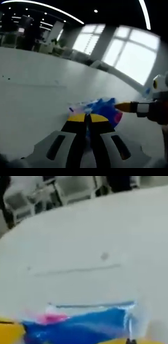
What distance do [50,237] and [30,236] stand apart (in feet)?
0.523

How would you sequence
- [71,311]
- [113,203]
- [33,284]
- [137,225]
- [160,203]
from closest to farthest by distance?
[71,311]
[33,284]
[137,225]
[160,203]
[113,203]

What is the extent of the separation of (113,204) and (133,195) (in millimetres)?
119

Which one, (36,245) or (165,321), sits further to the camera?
(36,245)

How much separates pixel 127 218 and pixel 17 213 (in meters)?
2.577

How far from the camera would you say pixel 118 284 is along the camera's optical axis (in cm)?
25.7

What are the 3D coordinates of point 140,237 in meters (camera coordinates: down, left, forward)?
(-0.048, -0.117, 0.353)

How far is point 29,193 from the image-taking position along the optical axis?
251.8 centimetres

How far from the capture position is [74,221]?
624mm

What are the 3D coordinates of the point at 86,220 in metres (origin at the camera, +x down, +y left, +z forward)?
(-0.132, -0.005, 0.580)

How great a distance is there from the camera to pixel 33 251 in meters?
0.509

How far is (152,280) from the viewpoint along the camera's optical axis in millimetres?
235

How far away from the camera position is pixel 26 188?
2459mm

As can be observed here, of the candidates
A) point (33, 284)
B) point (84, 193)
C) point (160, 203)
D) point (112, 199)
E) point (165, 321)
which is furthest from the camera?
point (84, 193)

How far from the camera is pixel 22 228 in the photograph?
0.870m

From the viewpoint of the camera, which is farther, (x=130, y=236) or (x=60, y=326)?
(x=130, y=236)

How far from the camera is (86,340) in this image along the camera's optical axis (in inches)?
5.14

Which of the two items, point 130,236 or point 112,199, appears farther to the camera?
point 112,199

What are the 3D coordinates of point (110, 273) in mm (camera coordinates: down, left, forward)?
(22, -44, 288)

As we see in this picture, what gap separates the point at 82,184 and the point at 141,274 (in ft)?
7.303

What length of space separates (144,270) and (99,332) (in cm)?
16.2

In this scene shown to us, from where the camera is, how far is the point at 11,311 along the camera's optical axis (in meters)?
0.303

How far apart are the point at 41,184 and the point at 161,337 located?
3.788 meters
